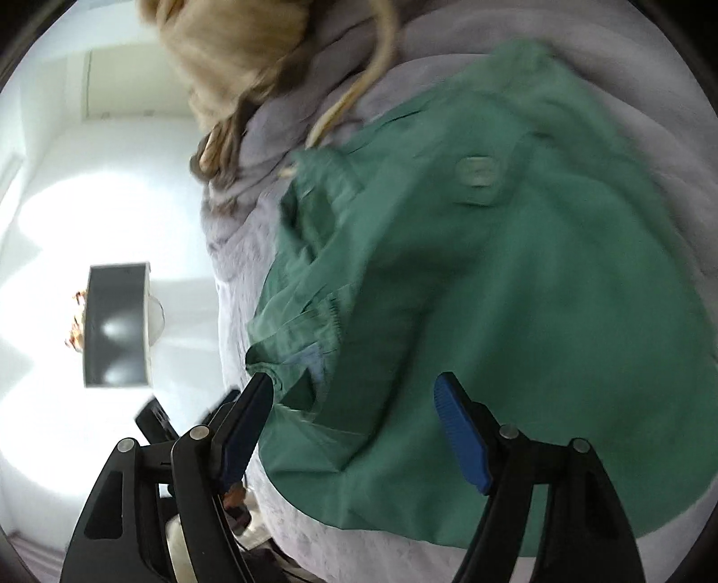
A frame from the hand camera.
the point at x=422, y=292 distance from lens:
17.5 cm.
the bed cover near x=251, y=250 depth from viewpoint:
51.0 cm.
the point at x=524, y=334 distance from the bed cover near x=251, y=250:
49.6 cm.
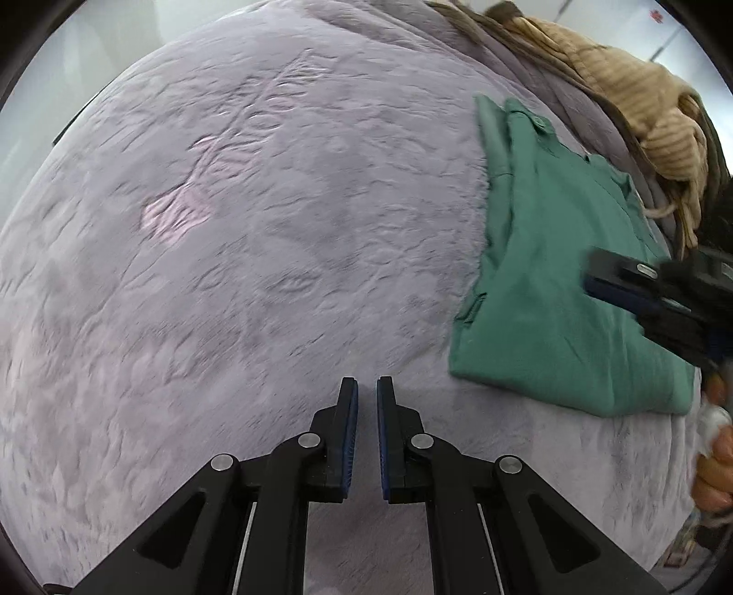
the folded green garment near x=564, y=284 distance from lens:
16.7 cm.
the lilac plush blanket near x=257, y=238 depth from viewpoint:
15.8 cm.
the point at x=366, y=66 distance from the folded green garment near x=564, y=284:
25.8 cm.
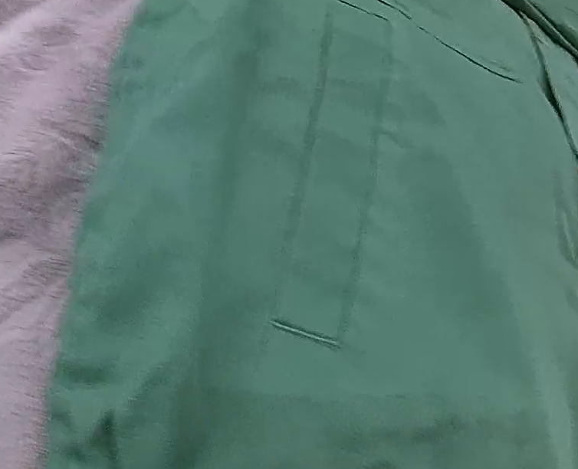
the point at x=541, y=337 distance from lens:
17.6 cm.
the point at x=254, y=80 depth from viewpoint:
15.9 cm.
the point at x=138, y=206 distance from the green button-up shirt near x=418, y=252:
9.7 cm.
